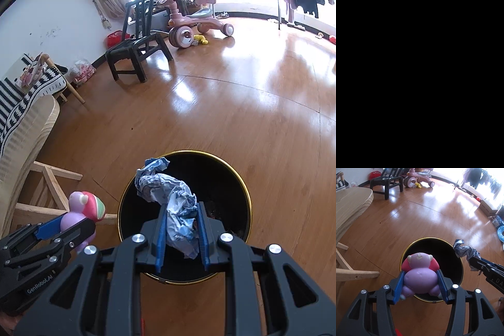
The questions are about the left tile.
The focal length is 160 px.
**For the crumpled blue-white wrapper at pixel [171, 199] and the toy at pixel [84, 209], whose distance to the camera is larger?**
The toy

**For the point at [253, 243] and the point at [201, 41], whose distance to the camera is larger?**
The point at [201, 41]

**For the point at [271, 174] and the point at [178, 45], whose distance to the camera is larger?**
The point at [178, 45]

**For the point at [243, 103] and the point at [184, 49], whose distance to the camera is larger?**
The point at [184, 49]

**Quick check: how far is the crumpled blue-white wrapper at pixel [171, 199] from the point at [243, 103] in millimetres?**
About 699 mm

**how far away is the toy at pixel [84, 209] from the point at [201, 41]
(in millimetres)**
About 1547 mm

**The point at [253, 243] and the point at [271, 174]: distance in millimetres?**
About 241 mm

